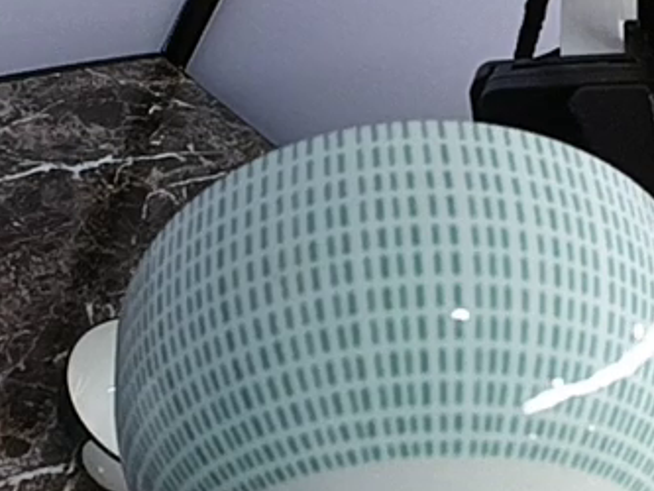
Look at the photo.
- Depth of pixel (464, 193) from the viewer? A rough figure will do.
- 81 millimeters.
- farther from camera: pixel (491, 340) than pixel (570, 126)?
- No.
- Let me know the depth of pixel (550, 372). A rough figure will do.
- 73 millimeters.
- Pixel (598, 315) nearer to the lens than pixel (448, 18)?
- Yes.
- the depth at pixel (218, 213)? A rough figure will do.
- 92 millimeters.
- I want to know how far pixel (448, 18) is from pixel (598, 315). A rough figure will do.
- 731 millimeters.
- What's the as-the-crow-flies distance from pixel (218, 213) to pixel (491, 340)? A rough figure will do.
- 41 millimeters.
